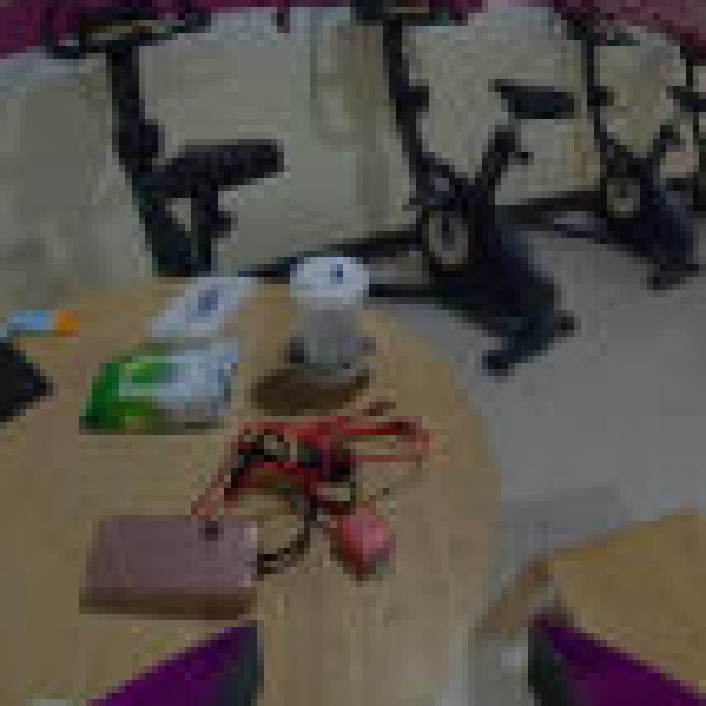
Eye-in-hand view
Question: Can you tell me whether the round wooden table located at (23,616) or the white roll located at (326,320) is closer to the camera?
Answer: round wooden table

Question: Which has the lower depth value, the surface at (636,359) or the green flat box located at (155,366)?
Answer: green flat box located at (155,366)

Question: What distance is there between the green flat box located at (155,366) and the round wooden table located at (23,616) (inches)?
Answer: 14.2

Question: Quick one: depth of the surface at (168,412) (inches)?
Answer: 26.2

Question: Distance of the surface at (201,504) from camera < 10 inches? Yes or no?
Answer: no

